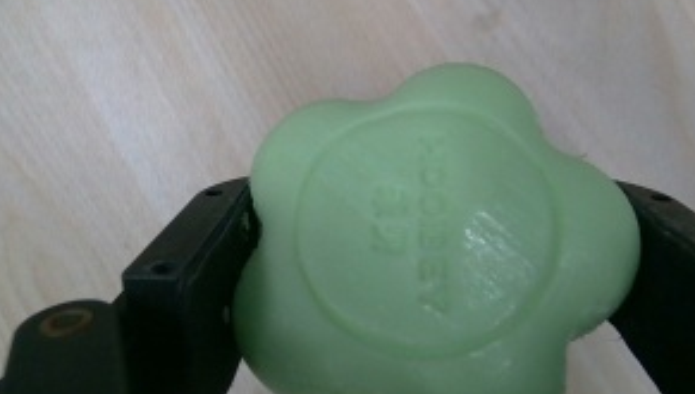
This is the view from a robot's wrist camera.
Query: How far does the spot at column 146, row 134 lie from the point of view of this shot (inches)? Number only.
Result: 5.9
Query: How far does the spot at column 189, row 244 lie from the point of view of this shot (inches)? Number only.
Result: 2.9
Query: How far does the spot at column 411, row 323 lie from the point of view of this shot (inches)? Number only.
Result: 2.8
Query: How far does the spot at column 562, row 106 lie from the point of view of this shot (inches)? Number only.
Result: 5.6
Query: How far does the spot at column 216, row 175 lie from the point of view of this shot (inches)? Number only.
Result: 5.9
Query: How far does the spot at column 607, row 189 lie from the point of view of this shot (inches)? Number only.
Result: 3.1
